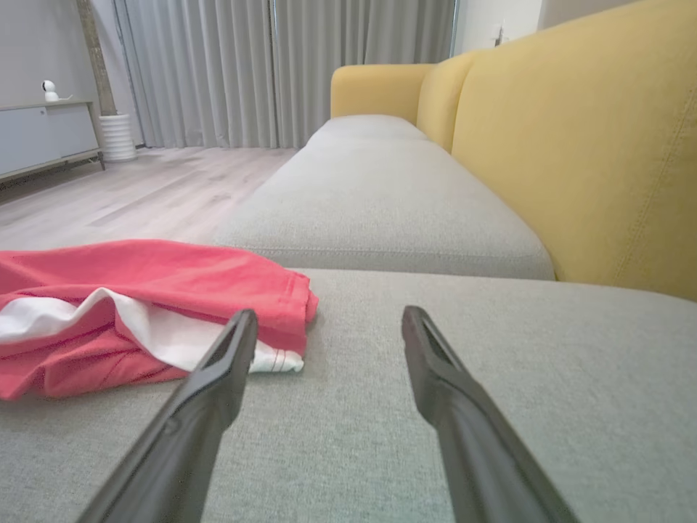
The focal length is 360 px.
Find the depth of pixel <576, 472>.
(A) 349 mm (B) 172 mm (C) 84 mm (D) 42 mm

B

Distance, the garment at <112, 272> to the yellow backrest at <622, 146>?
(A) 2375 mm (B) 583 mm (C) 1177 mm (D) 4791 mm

B

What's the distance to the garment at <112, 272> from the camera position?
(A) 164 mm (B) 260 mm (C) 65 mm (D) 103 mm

B

